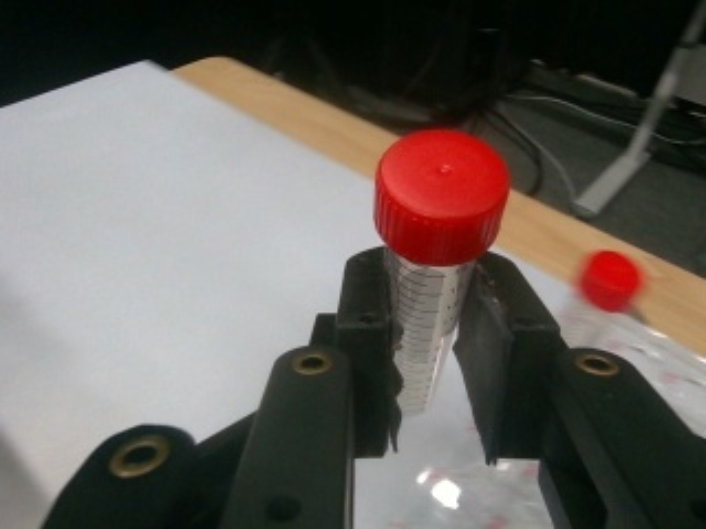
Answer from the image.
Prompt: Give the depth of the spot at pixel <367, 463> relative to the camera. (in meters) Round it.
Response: The spot at pixel <367, 463> sits 0.24 metres from the camera.

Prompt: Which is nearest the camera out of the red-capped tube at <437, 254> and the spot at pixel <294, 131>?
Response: Of the spot at pixel <294, 131> and the red-capped tube at <437, 254>, the one nearer the lens is the red-capped tube at <437, 254>.

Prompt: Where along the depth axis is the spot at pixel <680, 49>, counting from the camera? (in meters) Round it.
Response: The spot at pixel <680, 49> is at a depth of 1.26 metres.

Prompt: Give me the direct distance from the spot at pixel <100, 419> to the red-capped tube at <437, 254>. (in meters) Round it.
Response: The direct distance between the spot at pixel <100, 419> and the red-capped tube at <437, 254> works out to 0.25 metres.

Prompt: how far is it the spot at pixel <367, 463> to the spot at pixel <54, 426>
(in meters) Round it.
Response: The spot at pixel <367, 463> and the spot at pixel <54, 426> are 0.16 metres apart.

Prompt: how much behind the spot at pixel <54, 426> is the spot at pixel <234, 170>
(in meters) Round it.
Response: Depth-wise, the spot at pixel <234, 170> exceeds the spot at pixel <54, 426> by 0.16 metres.

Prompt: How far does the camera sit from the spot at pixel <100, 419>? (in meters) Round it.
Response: The spot at pixel <100, 419> has a depth from the camera of 0.26 metres.

